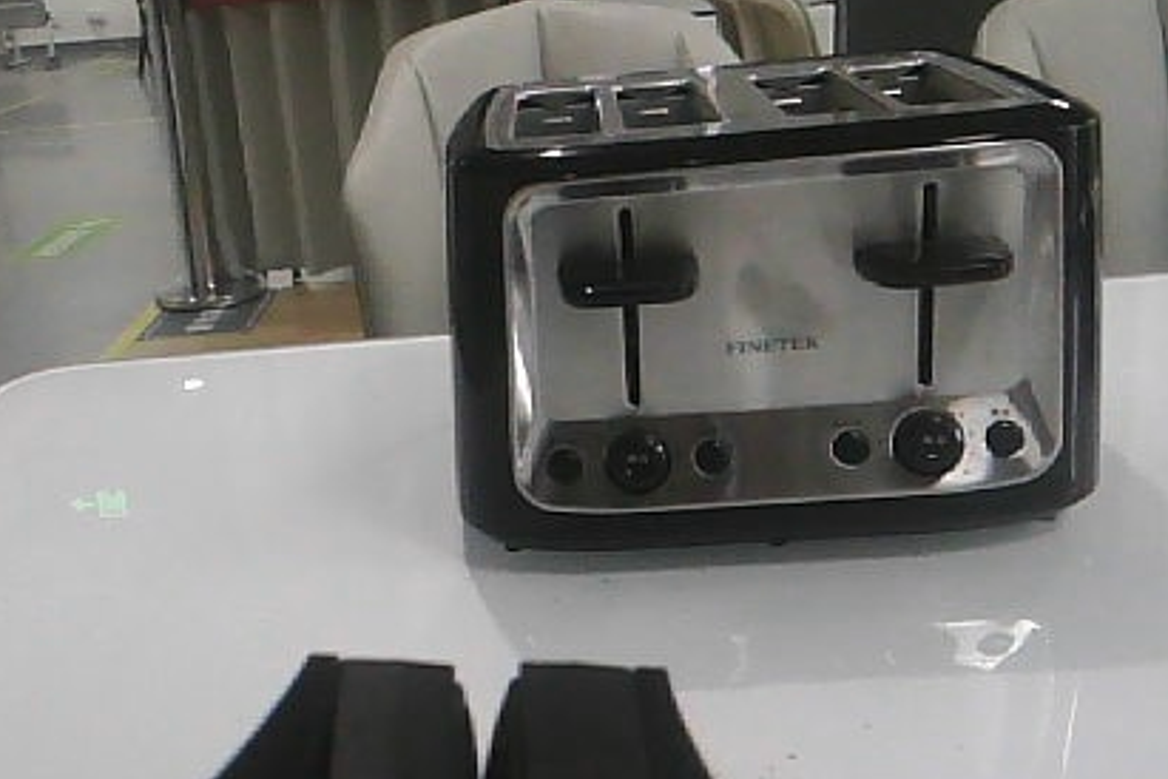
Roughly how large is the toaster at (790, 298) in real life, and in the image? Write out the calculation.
True span: about 24.8 cm
Opposite edges: (453, 314), (1095, 285)
Span in the image = sqrt((1095 - 453)^2 + (314 - 285)^2) = 643 px
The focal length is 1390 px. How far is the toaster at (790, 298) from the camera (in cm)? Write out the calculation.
Depth = focal length * true span / span in the image = 1390 * 24.8 / 643 = 53.6 cm
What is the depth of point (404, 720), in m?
0.107
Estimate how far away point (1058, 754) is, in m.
0.434
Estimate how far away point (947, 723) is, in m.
0.457
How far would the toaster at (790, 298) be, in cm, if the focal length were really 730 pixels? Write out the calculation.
Depth = focal length * true span / span in the image = 730 * 24.8 / 643 = 28.2 cm
